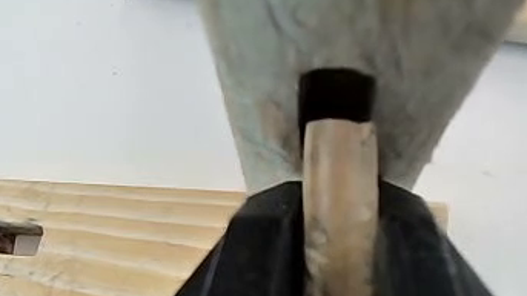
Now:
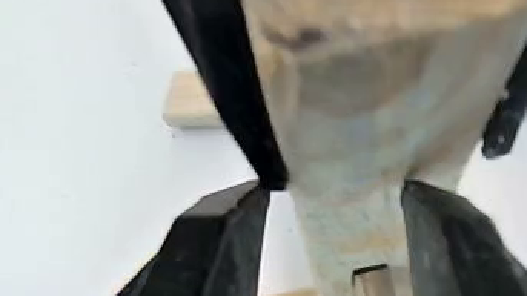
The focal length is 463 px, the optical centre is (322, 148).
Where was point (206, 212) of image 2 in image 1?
on the gripper
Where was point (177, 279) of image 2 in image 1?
on the gripper
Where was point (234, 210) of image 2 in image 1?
on the gripper
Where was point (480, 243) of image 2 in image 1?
on the gripper
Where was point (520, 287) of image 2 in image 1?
on the gripper
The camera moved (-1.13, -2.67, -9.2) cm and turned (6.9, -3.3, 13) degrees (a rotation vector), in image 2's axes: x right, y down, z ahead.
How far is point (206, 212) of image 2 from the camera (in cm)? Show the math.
Match in image 1: it moves with the camera, so can't triangulate
Depth ~ 7.3 cm
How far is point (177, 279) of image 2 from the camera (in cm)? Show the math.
Match in image 1: it moves with the camera, so can't triangulate
Depth ~ 6.4 cm
